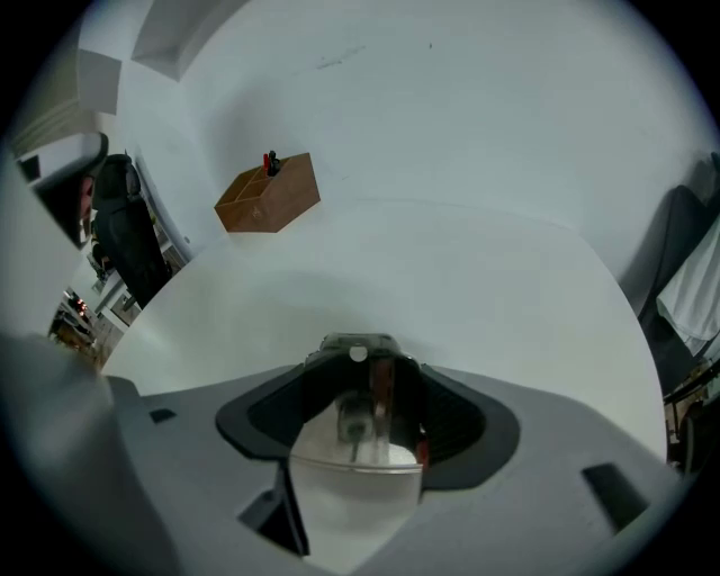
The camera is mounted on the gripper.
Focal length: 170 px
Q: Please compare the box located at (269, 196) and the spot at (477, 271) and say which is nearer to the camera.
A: The spot at (477, 271).
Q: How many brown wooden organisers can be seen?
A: There is one brown wooden organiser.
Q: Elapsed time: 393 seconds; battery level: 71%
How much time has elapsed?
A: The elapsed time is 393 seconds.
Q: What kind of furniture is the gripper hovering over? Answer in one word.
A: Table
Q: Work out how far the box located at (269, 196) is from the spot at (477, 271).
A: About 13.6 inches.
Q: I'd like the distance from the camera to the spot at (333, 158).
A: About 12.0 inches.
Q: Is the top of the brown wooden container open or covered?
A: The top of the container is open.
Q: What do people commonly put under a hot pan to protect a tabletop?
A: A trivet
